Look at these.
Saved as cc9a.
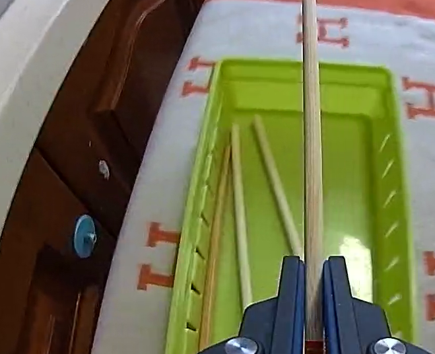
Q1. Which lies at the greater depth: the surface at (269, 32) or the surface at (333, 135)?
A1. the surface at (269, 32)

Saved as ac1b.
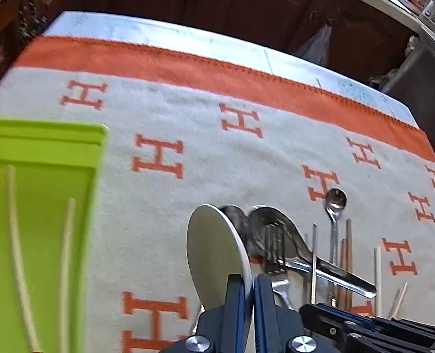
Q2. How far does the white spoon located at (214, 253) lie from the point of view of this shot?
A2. approx. 5.3 inches

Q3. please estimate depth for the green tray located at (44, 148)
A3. approx. 8.9 inches

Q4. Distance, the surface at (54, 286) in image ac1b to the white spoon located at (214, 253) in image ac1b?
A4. approx. 5.2 inches

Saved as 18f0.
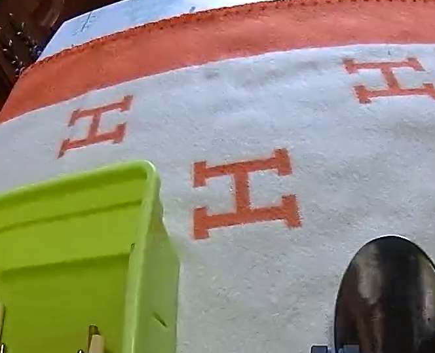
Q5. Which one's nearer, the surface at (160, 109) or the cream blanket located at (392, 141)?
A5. the cream blanket located at (392, 141)

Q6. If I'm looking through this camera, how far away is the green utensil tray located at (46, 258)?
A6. approx. 6.7 inches

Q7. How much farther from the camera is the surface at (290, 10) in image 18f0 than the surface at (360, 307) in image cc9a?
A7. 7.4 inches

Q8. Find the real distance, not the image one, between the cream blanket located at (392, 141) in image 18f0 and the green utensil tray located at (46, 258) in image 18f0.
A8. approx. 6.6 inches

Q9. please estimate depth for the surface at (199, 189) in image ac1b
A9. approx. 10.7 inches

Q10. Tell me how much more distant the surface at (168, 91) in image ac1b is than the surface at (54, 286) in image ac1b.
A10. approx. 6.0 inches

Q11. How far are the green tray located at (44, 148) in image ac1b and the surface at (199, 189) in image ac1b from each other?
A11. approx. 5.5 inches

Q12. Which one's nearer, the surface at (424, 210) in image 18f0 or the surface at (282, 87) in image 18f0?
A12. the surface at (424, 210) in image 18f0

